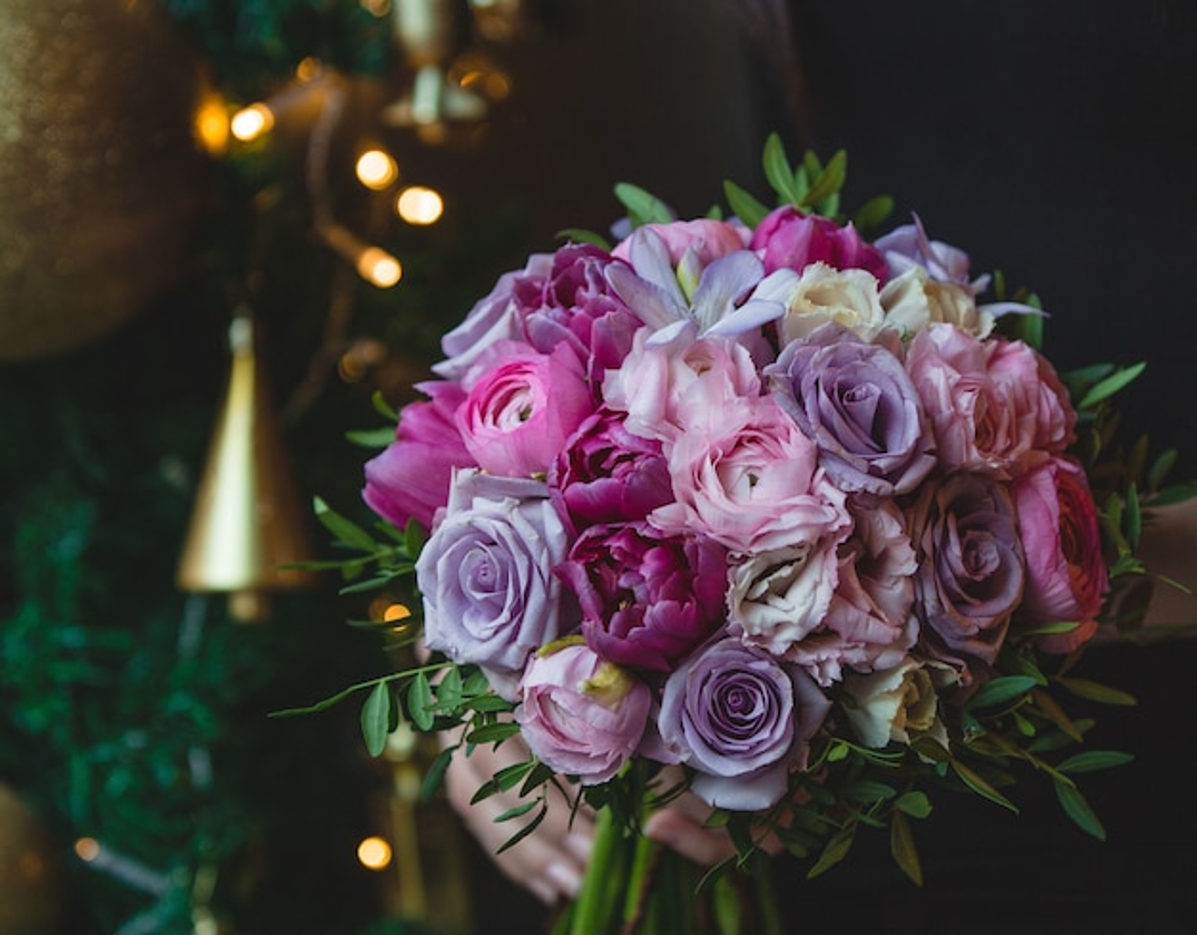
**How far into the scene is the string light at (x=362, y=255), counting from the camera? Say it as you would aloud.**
seven hundred ninety-one millimetres

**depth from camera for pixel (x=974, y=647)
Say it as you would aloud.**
four hundred seventy-two millimetres

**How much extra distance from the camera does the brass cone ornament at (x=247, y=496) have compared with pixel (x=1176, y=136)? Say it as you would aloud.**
one hundred thirty-two millimetres

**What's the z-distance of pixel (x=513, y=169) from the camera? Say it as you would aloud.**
one thousand thirty-one millimetres

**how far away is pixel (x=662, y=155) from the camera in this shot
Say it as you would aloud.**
one thousand four millimetres

